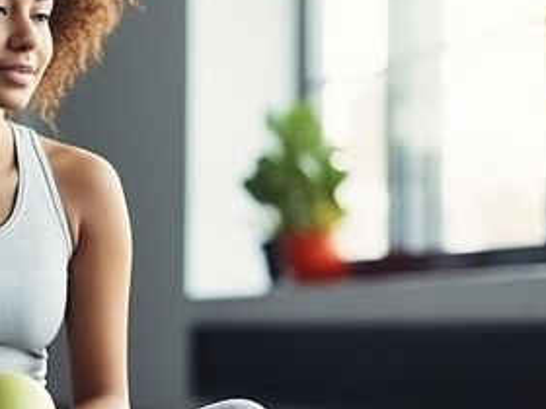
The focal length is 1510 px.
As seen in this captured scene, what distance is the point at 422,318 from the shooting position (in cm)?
433

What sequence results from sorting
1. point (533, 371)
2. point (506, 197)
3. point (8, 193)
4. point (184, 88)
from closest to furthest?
1. point (8, 193)
2. point (533, 371)
3. point (506, 197)
4. point (184, 88)

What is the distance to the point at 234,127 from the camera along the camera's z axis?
224 inches

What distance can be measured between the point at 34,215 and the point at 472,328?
251 centimetres

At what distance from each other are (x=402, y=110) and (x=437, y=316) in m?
1.04

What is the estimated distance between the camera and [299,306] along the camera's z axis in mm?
4954

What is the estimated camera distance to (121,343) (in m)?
1.81

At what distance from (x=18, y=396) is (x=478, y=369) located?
9.05 feet

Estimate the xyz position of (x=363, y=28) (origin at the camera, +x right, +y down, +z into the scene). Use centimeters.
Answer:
(32, -62, 537)

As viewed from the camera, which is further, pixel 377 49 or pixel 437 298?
pixel 377 49

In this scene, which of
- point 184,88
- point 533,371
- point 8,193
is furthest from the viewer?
point 184,88

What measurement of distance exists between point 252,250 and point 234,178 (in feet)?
0.94

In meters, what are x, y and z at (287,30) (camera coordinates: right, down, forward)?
(0.05, -0.66, 5.77)

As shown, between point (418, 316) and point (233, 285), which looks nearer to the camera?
point (418, 316)

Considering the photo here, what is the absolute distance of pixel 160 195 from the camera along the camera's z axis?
19.1 ft

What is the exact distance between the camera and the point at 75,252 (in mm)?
1813

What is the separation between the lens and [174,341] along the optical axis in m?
5.71

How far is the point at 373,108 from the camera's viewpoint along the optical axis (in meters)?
5.26

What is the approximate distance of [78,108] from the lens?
6656 millimetres

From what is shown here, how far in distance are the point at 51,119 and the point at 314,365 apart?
9.28 feet

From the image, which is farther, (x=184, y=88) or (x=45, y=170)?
(x=184, y=88)

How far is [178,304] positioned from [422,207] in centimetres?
116

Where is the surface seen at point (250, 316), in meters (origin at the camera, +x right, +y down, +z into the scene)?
(-0.08, 0.39, 5.25)
